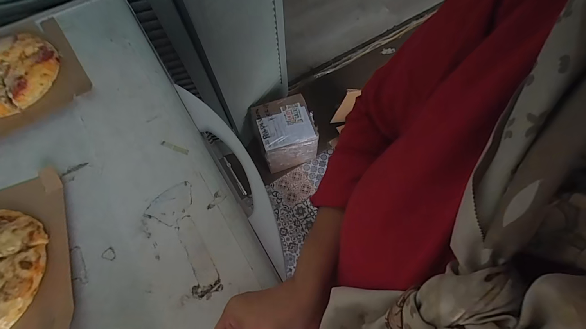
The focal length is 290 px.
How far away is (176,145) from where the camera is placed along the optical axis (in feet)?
1.29

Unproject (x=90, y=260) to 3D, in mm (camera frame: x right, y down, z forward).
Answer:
(-237, 112, 335)

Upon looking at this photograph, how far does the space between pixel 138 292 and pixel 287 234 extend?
94.2 cm

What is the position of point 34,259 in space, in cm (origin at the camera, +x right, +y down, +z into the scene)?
(-29.0, 10.6, 32.2)

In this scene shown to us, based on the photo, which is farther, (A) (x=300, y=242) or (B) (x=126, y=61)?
(A) (x=300, y=242)

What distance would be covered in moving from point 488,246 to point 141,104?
1.440 ft

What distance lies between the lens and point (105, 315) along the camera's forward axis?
0.31 m

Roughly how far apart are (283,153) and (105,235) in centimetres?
84.8

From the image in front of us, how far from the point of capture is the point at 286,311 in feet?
0.78

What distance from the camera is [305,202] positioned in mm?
1287

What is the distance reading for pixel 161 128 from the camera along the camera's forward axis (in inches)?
15.78

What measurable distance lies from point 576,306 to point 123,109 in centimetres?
48.3

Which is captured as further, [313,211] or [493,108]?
[313,211]

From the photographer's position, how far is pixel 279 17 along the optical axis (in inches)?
40.30

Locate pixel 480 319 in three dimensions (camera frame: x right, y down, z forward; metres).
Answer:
(0.083, 0.068, 0.126)

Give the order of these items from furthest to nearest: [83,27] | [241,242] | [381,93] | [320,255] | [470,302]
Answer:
[83,27] → [241,242] → [381,93] → [320,255] → [470,302]

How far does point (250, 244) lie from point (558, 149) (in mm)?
299

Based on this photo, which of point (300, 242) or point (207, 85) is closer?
point (207, 85)

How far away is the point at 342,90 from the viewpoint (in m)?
1.71

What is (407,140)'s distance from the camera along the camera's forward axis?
191mm

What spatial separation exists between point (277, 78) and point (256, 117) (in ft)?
0.73

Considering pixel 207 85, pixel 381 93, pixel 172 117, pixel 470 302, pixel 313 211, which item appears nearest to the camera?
pixel 470 302

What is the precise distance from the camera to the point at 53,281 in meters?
0.32
